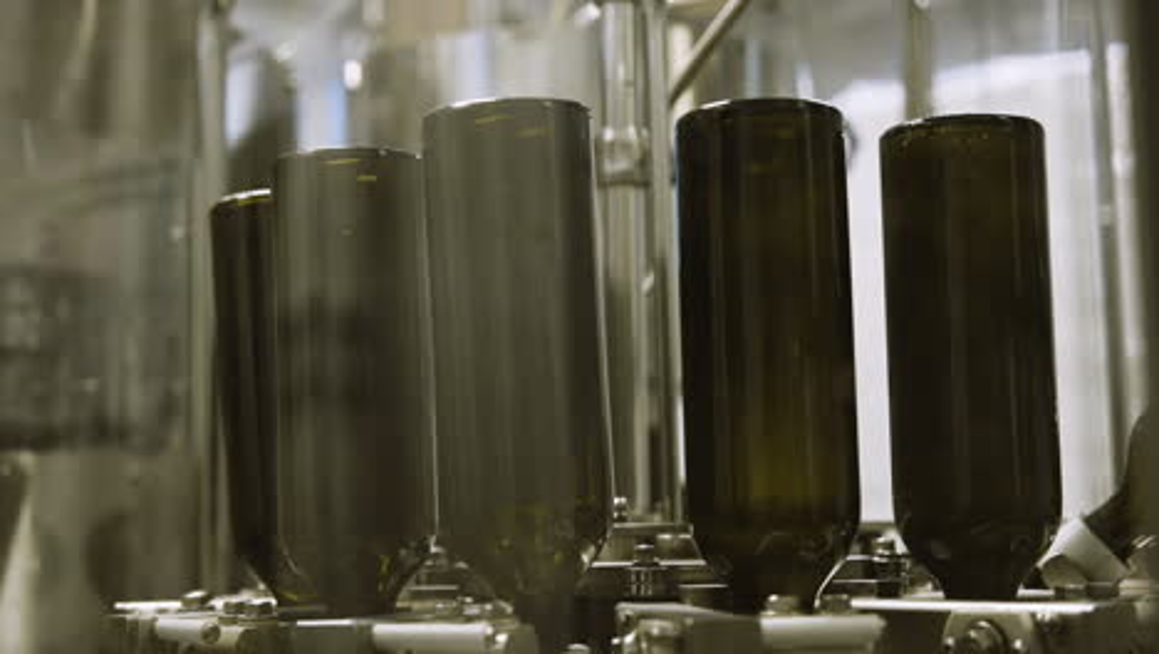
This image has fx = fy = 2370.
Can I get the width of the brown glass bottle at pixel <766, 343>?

~7cm

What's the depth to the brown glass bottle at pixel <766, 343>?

~103cm

